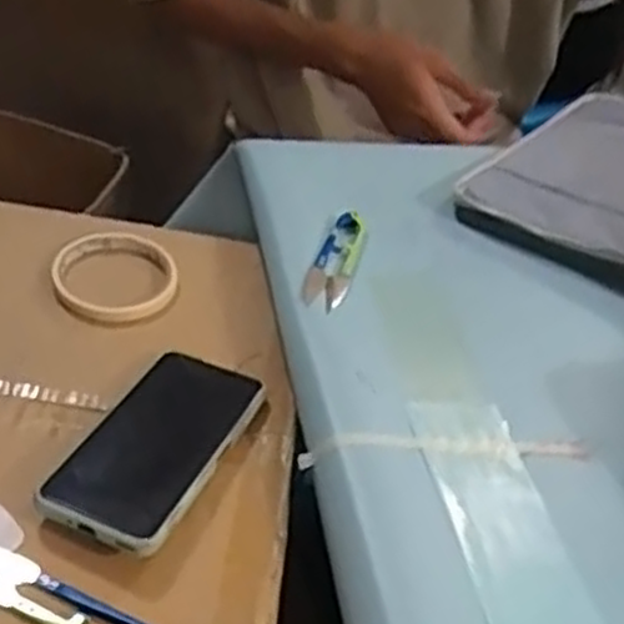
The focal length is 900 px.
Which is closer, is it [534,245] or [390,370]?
[390,370]

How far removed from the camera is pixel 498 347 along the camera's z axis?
1.984 feet

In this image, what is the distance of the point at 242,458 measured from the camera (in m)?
0.528

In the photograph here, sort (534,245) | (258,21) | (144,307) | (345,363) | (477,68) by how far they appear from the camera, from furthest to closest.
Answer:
1. (477,68)
2. (258,21)
3. (534,245)
4. (144,307)
5. (345,363)

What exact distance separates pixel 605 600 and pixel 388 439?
0.133 metres

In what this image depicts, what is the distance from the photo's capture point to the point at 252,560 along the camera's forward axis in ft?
1.548

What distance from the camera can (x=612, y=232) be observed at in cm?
70.2

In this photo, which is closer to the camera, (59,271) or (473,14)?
(59,271)

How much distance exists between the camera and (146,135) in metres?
1.692

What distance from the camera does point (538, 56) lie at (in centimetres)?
105.1

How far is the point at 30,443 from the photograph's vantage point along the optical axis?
1.697 feet

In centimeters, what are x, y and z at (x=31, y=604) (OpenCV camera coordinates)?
(-13.8, 14.5, 42.0)

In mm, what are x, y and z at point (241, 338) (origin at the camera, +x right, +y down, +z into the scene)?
(-49, 19, 603)

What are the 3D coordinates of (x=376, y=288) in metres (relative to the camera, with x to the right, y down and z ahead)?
(0.041, -0.015, 0.629)

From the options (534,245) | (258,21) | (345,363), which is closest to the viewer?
(345,363)

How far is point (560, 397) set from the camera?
576 millimetres

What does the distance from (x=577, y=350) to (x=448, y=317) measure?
8.2cm

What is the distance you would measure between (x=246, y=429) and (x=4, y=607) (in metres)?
0.181

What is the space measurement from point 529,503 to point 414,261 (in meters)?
0.219

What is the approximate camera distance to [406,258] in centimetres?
67.1

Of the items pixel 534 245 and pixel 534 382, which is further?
pixel 534 245

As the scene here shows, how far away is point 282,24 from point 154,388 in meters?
0.510

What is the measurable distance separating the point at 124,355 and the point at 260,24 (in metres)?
0.481
